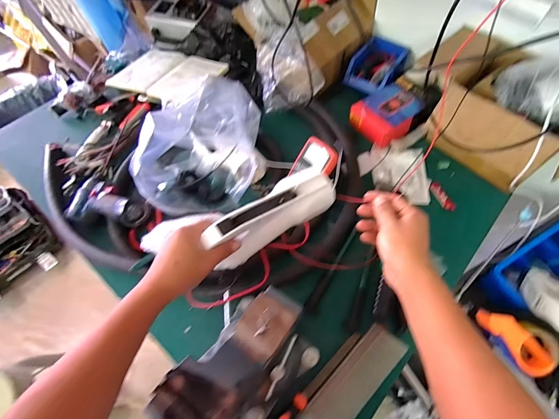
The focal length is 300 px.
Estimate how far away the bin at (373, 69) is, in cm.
87.6
